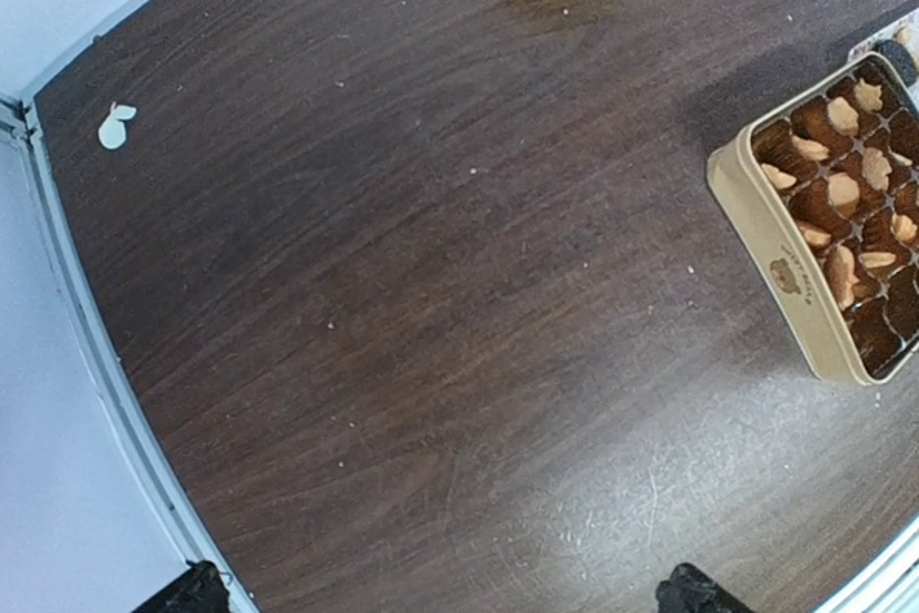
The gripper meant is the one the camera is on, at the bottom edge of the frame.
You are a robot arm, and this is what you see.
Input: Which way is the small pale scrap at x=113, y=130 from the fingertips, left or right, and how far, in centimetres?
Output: left by 25.3 centimeters
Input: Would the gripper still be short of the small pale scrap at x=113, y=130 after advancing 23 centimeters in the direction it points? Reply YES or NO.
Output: YES
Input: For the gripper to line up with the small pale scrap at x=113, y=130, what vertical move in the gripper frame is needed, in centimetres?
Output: up by 9.4 centimeters
